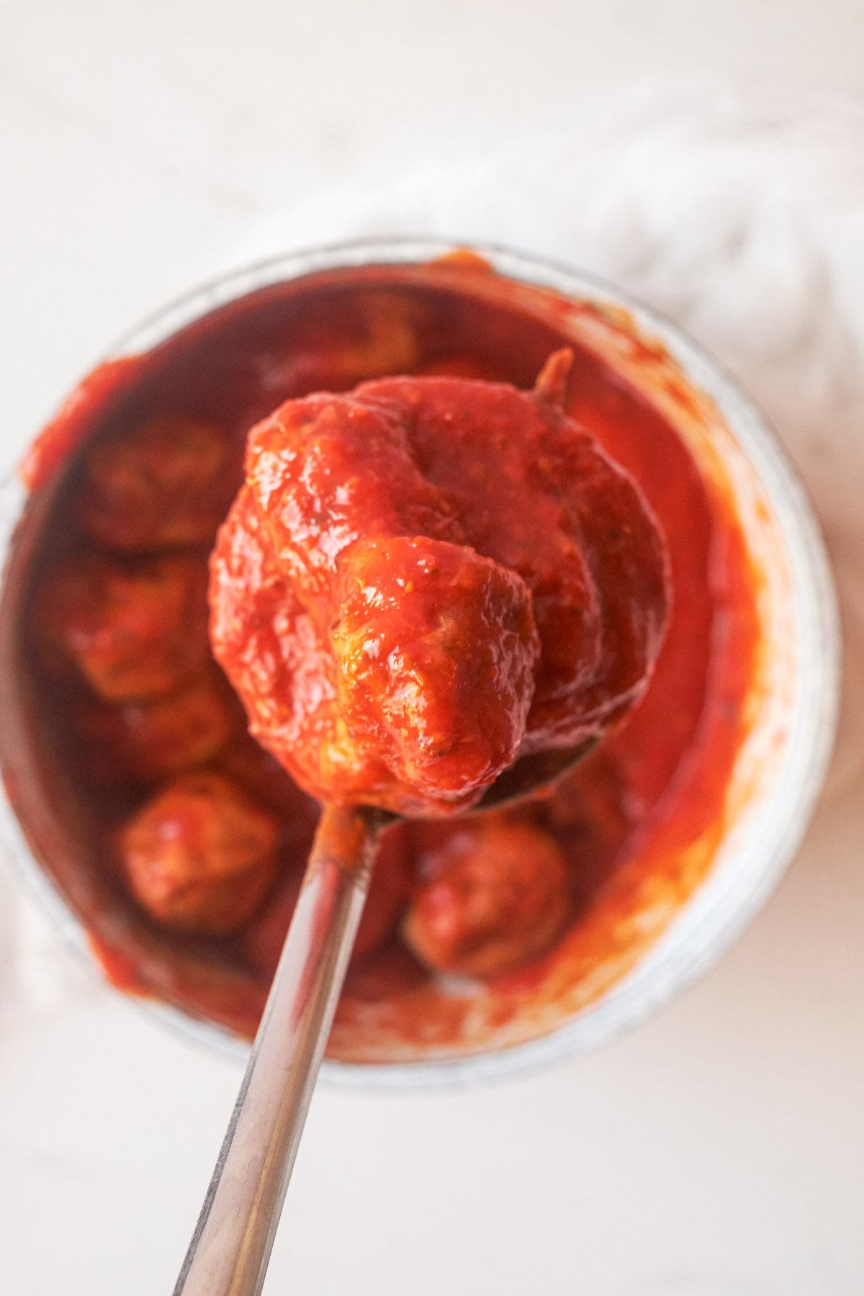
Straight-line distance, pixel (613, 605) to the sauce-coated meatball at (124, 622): 0.155 m.
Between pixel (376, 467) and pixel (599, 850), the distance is 0.194 m.
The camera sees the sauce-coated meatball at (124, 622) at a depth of 0.475 m.
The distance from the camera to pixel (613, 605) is 0.378 m.
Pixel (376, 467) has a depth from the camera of 0.352 m.
